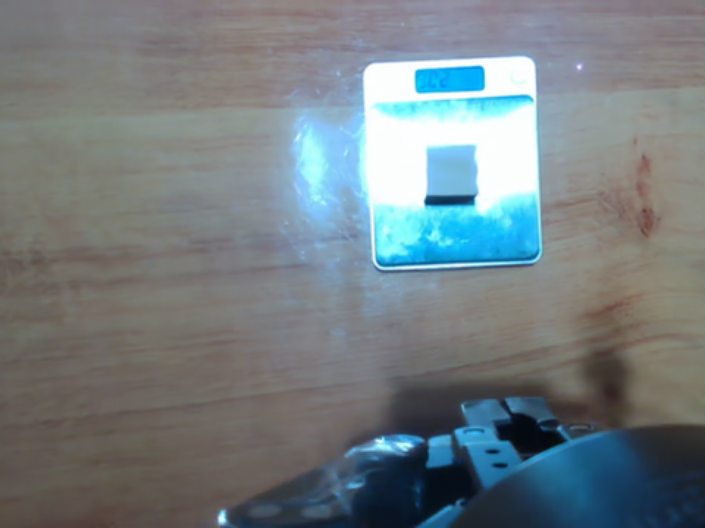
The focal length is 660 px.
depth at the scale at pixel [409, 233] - 41 centimetres
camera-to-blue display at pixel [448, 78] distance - 41 centimetres
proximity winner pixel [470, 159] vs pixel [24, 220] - pixel [470, 159]
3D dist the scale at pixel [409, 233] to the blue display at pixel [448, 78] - 10 centimetres
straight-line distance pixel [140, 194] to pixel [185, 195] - 3 centimetres
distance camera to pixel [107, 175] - 43 centimetres
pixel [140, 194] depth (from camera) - 43 centimetres
